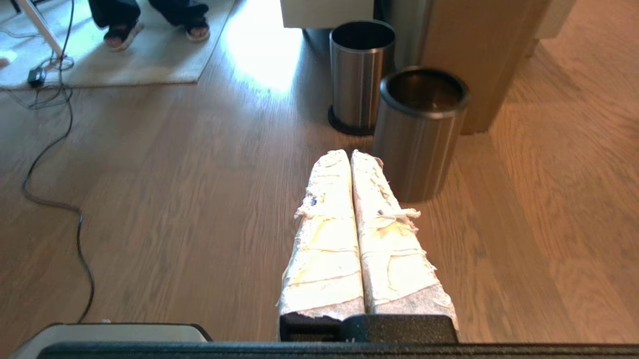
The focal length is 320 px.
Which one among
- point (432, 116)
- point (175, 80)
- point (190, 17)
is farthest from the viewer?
point (190, 17)

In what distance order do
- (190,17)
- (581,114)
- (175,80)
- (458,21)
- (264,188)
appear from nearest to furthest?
1. (458,21)
2. (264,188)
3. (581,114)
4. (175,80)
5. (190,17)

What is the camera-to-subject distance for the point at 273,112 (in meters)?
1.205

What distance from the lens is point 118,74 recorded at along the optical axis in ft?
4.692

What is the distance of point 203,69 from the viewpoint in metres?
1.428

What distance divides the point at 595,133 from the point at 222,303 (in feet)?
4.142

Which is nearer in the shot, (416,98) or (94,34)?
(416,98)

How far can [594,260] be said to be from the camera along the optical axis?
776mm

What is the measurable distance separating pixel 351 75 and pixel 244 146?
0.424 m

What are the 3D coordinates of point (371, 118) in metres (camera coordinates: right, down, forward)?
(0.172, -0.205, 1.064)

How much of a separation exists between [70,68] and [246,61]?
823 millimetres

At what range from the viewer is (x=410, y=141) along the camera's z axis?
0.760m

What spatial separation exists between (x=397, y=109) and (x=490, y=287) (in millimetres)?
468

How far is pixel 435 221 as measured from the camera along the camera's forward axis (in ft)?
2.858

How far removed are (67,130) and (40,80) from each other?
1.335 ft

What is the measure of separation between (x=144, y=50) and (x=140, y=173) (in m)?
0.840

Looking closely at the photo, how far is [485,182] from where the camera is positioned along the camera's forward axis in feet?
3.102

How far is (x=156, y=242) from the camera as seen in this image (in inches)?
34.32

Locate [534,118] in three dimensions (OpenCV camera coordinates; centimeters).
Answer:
(75.6, -21.8, 111.6)

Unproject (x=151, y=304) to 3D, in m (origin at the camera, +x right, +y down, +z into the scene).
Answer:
(-0.397, 0.293, 0.762)

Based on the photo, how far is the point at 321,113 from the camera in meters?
1.189

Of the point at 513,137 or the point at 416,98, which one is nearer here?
the point at 416,98

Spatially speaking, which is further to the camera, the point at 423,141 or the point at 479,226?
the point at 479,226
